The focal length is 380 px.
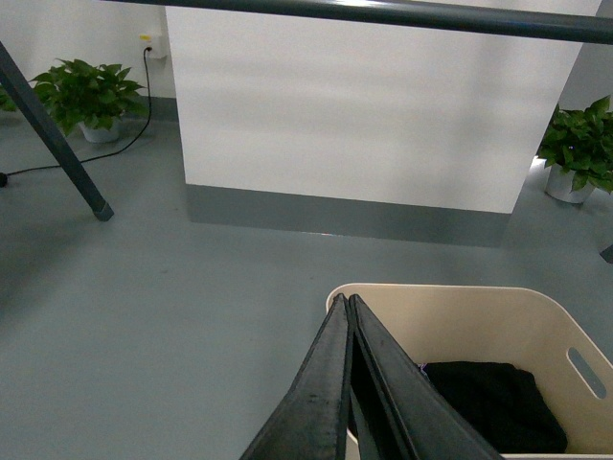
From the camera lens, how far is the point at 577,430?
538 millimetres

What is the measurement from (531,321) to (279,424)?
672 mm

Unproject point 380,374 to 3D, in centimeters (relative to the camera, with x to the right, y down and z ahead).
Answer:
(1.4, 2.6, 7.1)

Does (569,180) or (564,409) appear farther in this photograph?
(569,180)

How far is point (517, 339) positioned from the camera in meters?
0.638

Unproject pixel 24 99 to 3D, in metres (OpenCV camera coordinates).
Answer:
(-0.572, -0.277, 0.768)

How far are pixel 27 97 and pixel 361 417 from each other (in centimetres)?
96.0

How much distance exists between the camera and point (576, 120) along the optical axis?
1.354 metres

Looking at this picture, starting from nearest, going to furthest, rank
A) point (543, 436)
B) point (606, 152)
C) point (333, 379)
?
point (333, 379) → point (543, 436) → point (606, 152)

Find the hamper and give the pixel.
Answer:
[450,311]

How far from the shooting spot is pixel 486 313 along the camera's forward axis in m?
0.622

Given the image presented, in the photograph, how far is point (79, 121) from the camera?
1392mm

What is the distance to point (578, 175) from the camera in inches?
51.66

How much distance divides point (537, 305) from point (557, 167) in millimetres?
1044

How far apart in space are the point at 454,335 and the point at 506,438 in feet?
0.533

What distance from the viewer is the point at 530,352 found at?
62.9 centimetres

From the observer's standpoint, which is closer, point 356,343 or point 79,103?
point 356,343

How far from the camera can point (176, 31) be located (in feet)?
2.697
